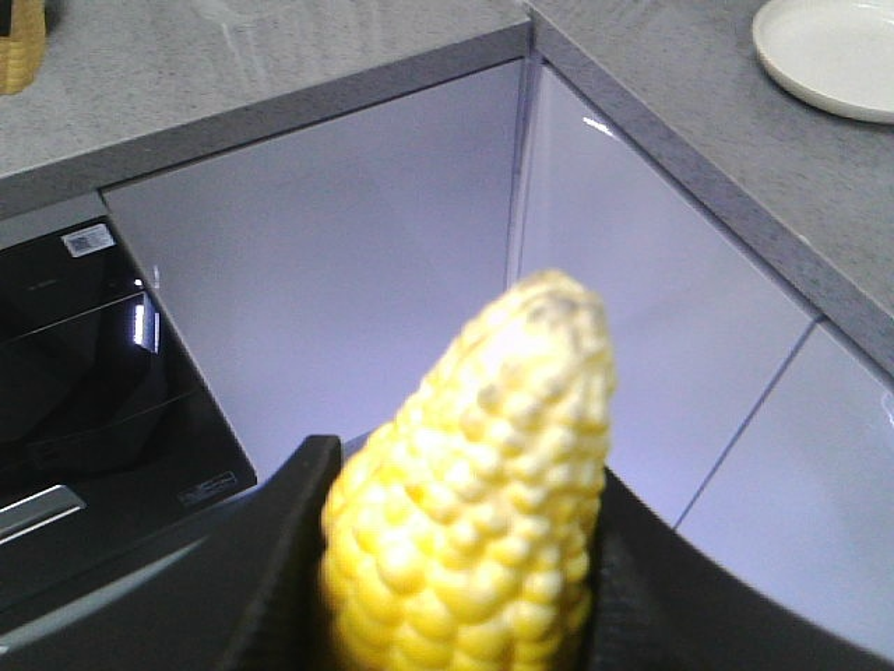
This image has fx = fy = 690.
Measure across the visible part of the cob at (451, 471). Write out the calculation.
Physical span: about 3.4 cm
Opposite edges: (349, 461), (602, 486)
Span in pixels = sqrt((602 - 349)^2 + (486 - 461)^2) = 254 px
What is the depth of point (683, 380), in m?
0.74
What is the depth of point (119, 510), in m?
1.15
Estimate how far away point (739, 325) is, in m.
0.63
